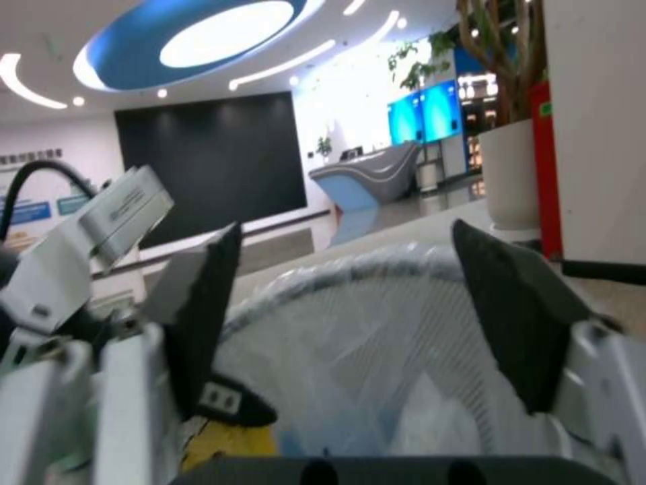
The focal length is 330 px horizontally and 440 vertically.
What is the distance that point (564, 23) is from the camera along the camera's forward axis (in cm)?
107.1

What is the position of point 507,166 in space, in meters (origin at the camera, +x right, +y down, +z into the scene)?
(0.883, -0.273, 1.572)

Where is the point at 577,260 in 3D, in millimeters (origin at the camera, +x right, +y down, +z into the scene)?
(900, 50, 1156)

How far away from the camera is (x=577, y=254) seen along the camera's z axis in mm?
1153

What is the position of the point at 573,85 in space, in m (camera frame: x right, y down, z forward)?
(0.826, -0.388, 1.076)

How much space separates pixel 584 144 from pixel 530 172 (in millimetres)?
424

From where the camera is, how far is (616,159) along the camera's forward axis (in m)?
1.004

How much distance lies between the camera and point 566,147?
1.126m

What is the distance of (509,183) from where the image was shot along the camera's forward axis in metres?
1.582

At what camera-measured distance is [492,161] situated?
64.02 inches

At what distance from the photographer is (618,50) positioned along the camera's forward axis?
96.0 centimetres

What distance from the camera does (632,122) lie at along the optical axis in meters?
0.958

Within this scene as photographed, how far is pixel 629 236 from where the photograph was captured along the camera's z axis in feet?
3.314
